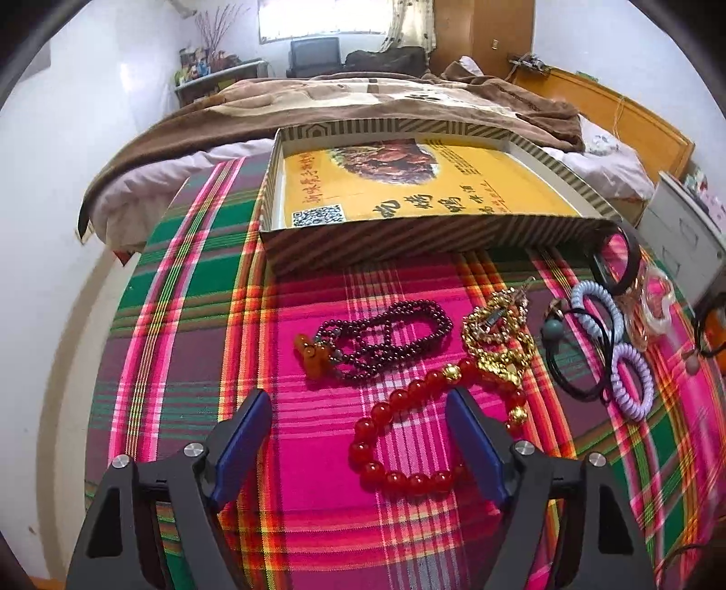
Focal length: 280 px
Q: Estimate the distance between the camera and the surface at x=150, y=283.
A: 16.9 centimetres
Q: Please report the distance between the lens and the surface at x=354, y=472.
A: 10.3 centimetres
Q: Which object lies further away from the lens, the surface at x=366, y=454 or the open striped box at x=409, y=240?
A: the open striped box at x=409, y=240
Q: Which is the more distant of the surface at x=324, y=93 and the surface at x=348, y=513?
A: the surface at x=324, y=93
